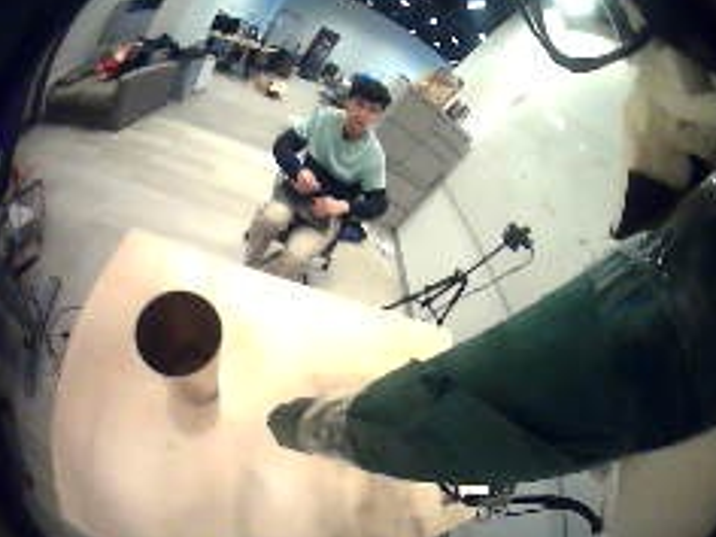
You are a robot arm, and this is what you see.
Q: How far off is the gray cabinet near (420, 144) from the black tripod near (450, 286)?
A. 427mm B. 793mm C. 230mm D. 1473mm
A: D
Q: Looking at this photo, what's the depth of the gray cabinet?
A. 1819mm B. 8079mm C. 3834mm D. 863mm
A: A
